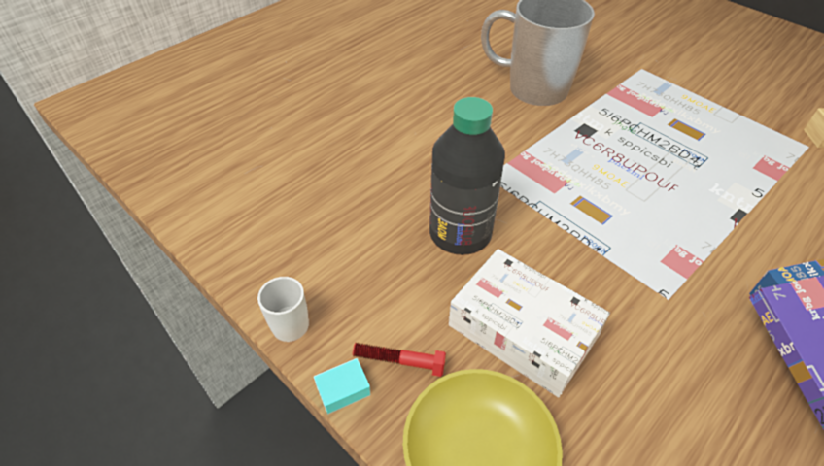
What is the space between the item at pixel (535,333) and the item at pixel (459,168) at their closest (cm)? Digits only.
2.8
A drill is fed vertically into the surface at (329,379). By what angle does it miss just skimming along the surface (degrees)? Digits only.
90
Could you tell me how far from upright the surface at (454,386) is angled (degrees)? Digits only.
42
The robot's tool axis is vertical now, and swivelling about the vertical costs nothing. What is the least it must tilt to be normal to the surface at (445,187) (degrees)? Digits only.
90
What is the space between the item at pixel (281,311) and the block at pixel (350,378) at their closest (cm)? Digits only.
4.4
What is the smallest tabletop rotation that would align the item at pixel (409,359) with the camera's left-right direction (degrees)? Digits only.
10
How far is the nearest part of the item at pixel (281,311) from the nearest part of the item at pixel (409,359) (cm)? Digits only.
4.5
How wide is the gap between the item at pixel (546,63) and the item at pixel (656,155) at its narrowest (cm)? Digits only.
2.7
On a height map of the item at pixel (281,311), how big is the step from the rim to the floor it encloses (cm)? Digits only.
3.8
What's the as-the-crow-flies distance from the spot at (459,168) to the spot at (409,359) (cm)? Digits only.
15.4
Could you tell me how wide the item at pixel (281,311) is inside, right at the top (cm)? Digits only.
3.2
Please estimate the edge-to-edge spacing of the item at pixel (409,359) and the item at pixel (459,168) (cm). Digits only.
10.6
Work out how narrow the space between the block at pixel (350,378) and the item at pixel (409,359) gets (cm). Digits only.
0.4
